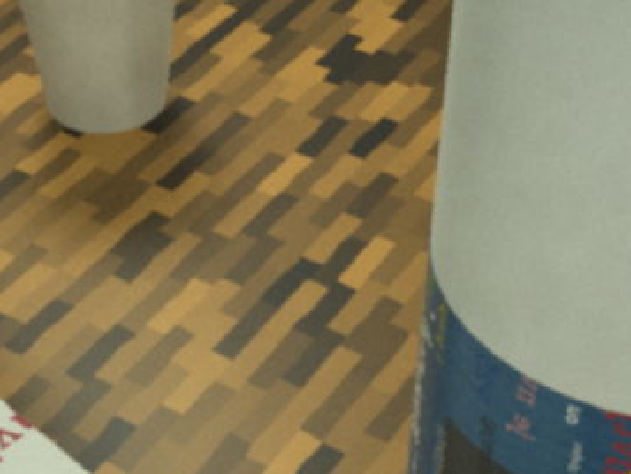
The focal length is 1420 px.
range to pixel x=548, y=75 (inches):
8.9
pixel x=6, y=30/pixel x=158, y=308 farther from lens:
pixel x=6, y=30
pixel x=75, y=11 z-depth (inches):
20.9
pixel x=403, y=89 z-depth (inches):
23.8
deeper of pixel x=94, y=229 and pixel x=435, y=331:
pixel x=94, y=229
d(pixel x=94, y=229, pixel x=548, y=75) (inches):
12.9
